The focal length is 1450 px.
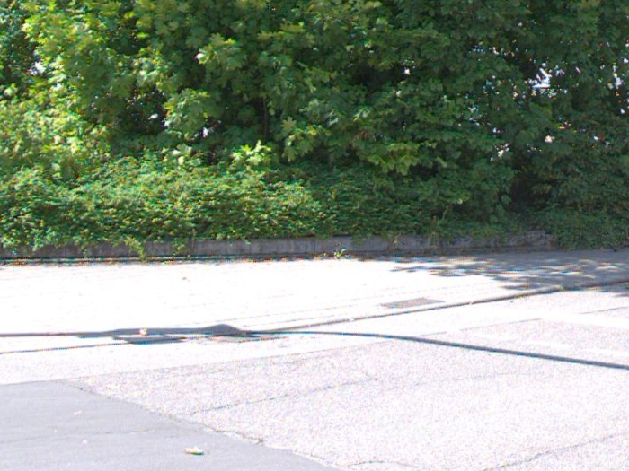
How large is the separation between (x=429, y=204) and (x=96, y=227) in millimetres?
4282

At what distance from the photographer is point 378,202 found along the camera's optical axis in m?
18.6

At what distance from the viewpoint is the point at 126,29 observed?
19.3 metres

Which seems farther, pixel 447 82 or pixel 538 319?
pixel 447 82

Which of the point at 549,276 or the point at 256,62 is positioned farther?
the point at 256,62

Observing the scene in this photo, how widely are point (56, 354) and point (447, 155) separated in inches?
356

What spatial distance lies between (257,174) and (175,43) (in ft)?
6.76

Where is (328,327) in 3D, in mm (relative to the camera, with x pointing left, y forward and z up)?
(-130, 12987, -772)

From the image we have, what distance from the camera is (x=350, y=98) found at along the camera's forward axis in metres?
18.9

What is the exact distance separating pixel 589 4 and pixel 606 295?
5.66 m

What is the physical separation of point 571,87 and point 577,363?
11090 millimetres

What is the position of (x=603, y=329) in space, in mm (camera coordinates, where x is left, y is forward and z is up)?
(-2356, 11746, -739)

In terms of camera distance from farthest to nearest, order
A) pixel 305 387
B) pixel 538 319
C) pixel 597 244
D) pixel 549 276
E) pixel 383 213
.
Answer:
pixel 597 244 > pixel 383 213 > pixel 549 276 > pixel 538 319 > pixel 305 387

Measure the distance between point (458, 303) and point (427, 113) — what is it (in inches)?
185

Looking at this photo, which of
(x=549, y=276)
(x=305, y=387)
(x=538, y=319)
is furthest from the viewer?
(x=549, y=276)

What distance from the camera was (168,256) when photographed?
17.7 metres

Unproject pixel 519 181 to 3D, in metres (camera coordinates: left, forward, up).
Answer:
(-2.96, 20.83, 0.74)

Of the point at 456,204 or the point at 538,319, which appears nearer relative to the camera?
the point at 538,319

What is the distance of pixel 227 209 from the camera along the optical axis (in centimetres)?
1797

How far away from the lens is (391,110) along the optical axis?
61.8 ft

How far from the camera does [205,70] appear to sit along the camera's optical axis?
1960 cm

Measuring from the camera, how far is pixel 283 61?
60.2 feet

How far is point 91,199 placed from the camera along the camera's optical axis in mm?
17706
